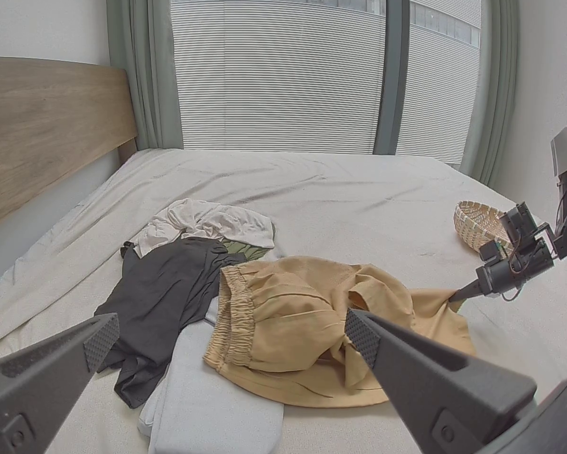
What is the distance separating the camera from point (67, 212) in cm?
62.1

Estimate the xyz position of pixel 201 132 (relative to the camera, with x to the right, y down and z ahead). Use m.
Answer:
(-0.478, -0.566, 1.352)

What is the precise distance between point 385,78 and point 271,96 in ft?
2.586

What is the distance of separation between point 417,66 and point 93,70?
1852 mm

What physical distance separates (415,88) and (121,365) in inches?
76.55

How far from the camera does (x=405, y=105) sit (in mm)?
1481

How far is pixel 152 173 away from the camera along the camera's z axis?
91.5 cm

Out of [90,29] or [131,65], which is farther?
[131,65]

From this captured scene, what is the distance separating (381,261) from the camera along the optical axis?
1.947ft

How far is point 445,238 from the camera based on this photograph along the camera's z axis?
701 millimetres

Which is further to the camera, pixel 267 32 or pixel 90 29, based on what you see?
pixel 267 32

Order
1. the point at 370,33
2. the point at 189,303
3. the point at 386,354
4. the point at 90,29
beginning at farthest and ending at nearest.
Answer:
the point at 370,33, the point at 90,29, the point at 189,303, the point at 386,354

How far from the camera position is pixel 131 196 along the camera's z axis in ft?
2.342

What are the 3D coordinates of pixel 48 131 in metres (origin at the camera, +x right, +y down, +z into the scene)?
(-0.675, -0.267, 0.474)

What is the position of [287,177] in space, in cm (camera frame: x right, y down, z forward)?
(1.9, -20.0, 100.4)

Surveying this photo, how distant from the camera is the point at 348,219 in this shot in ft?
2.452

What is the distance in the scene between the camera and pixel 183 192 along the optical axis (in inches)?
30.89

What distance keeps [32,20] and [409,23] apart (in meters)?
1.902

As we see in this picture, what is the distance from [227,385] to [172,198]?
24.07 inches

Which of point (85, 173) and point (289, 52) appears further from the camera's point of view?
point (289, 52)

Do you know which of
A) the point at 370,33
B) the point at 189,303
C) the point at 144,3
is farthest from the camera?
the point at 370,33

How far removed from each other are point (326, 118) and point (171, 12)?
3.619 ft

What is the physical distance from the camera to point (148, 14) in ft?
2.685
